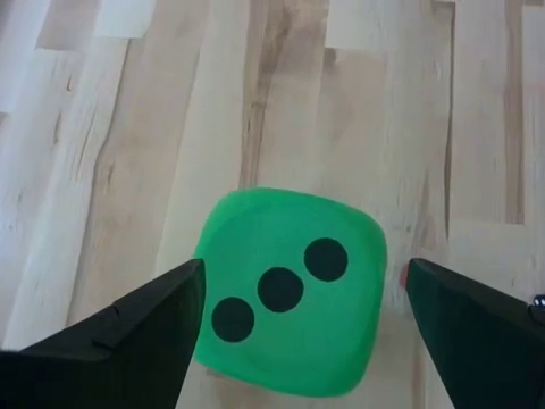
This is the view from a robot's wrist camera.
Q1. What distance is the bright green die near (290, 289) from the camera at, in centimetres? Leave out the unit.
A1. 14

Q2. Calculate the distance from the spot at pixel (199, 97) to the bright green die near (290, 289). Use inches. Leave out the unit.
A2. 7

